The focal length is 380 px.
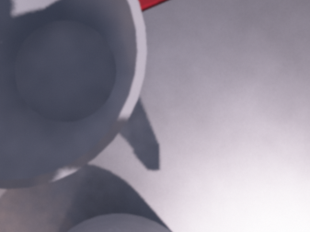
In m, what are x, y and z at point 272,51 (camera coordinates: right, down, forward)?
(0.067, -0.037, 0.216)

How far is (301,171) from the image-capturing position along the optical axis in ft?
0.721

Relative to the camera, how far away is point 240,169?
0.219 meters

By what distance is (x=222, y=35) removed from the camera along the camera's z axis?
0.706 feet

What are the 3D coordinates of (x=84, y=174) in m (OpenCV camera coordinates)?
(-0.040, 0.033, 0.216)

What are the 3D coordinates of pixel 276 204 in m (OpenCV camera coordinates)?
(0.069, 0.050, 0.220)

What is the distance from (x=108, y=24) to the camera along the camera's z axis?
174mm

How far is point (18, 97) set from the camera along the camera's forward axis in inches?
8.05

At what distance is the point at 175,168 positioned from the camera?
218 millimetres

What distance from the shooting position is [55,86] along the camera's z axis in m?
0.210

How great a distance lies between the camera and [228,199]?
0.219m

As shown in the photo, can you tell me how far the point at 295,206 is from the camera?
220 mm
